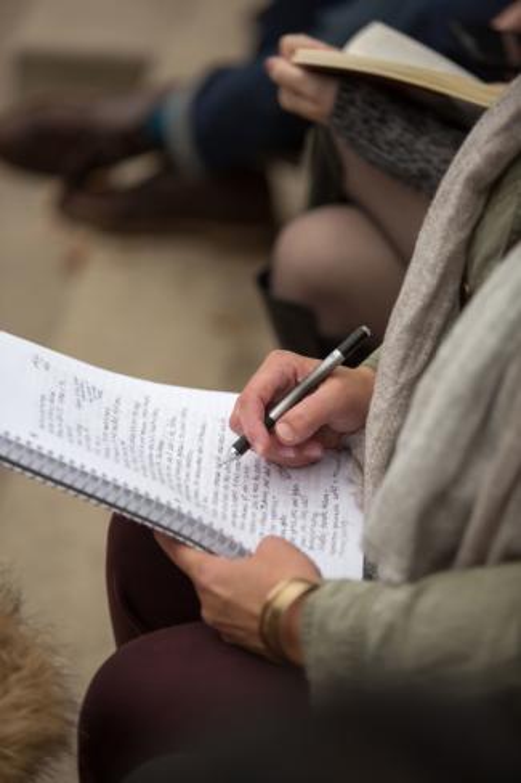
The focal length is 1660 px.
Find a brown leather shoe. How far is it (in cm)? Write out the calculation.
Pixel: (173, 202)
Opposite edges: (60, 206), (270, 199)
Size in the image = sqrt((270 - 60)^2 + (206 - 199)^2) = 210 px
Physical size ≈ 28.2 cm
Depth = focal length * physical size / size in the image = 1660 * 28.2 / 210 = 222.9 cm
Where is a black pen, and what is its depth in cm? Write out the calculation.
Pixel: (306, 385)
Opposite edges: (231, 456), (367, 328)
Size in the image = sqrt((367 - 231)^2 + (456 - 328)^2) = 187 px
Physical size ≈ 14.3 cm
Depth = focal length * physical size / size in the image = 1660 * 14.3 / 187 = 126.9 cm
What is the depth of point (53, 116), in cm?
226.0
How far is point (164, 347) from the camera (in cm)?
203.7
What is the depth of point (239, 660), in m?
1.189
